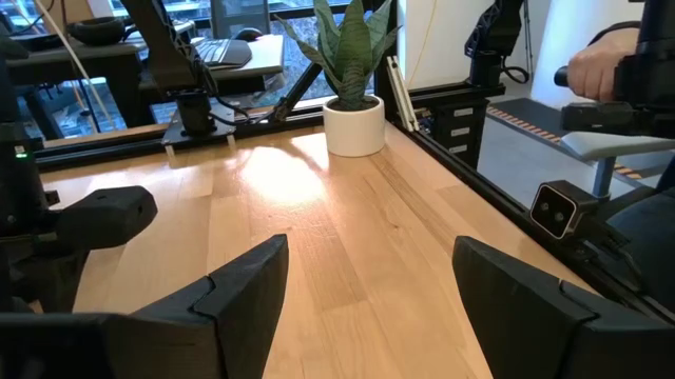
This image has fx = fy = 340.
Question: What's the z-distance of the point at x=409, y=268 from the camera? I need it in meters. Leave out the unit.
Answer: 0.329

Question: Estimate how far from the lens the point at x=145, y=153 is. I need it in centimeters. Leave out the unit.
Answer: 60.7

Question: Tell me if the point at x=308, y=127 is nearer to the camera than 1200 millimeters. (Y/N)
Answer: Y.

